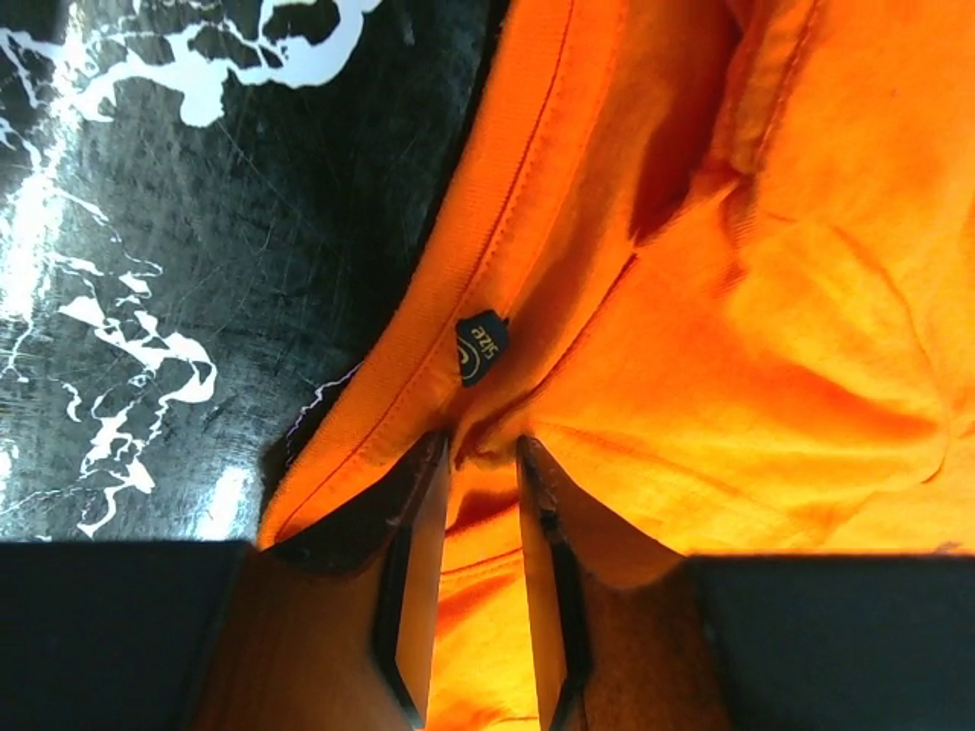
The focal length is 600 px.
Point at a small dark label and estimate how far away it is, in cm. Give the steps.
Position in the image: (482, 334)
Edges: (459, 350), (508, 345)
Size in the image = √((508 − 459)² + (350 − 345)²) = 49 px
Real size ≈ 1.1 cm
Distance = focal length × real size / size in the image = 600 × 1.1 / 49 = 13.5 cm
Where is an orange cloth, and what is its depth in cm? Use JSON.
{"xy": [709, 201], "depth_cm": 10.8}
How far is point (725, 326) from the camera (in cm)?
14.2
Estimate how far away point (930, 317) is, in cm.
16.5
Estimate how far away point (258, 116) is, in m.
0.096
